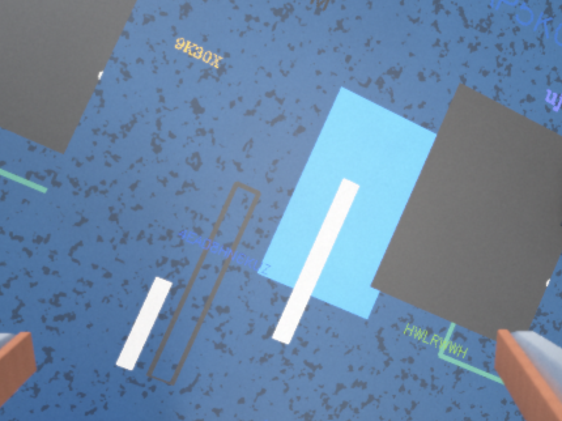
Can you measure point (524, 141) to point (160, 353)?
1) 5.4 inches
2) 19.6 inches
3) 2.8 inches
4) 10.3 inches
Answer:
1
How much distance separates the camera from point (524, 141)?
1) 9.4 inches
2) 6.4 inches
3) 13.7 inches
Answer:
2
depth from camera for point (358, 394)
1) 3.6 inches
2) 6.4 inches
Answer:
2
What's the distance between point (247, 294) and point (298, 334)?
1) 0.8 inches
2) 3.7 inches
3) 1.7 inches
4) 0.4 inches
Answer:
1
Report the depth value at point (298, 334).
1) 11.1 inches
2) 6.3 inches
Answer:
2
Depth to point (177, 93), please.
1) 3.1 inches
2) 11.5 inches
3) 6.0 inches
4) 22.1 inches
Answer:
3
